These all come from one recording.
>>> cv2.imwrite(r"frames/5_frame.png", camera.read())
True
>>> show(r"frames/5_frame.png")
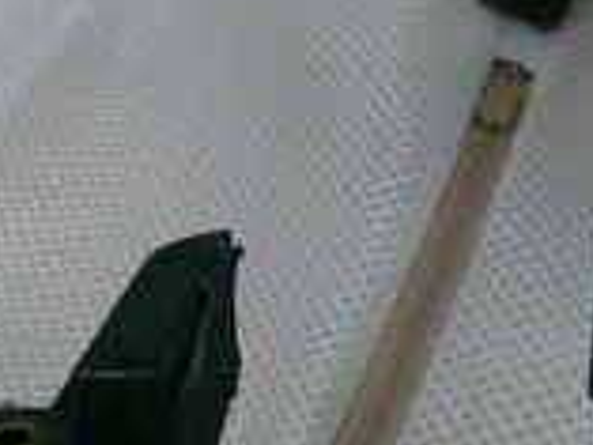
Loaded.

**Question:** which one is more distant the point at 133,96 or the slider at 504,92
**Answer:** The point at 133,96

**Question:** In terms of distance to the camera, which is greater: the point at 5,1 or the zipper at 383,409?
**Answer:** The point at 5,1

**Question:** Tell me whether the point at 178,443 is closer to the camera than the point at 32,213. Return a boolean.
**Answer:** True

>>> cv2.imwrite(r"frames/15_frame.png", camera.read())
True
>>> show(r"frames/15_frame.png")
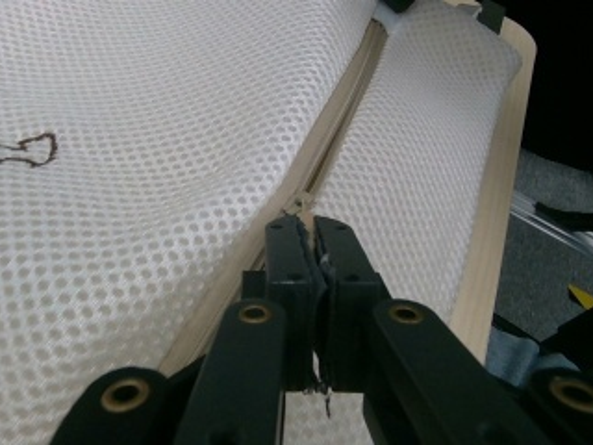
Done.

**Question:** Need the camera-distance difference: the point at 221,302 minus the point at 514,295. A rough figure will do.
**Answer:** Approx. -93 cm

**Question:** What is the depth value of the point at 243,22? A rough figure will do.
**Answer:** Approx. 21 cm

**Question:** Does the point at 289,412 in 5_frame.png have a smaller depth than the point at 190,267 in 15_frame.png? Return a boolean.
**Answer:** False

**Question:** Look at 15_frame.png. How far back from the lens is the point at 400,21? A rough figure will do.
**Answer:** Approx. 25 cm

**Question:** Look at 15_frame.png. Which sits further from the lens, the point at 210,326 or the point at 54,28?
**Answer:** The point at 54,28

